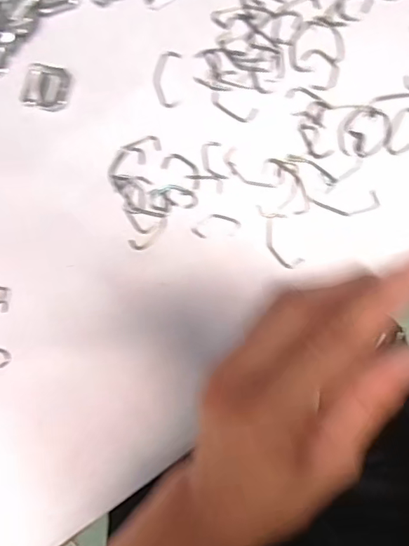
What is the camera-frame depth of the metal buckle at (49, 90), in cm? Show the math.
Edges: (24, 82), (70, 93)
Physical span across the view ~ 3.4 cm
Apparent span = sqrt((70 - 24)**2 + (93 - 82)**2) = 47 px
Focal length ~ 500 px
Distance = focal length * physical span / apparent span = 500 * 3.4 / 47 = 36.2 cm
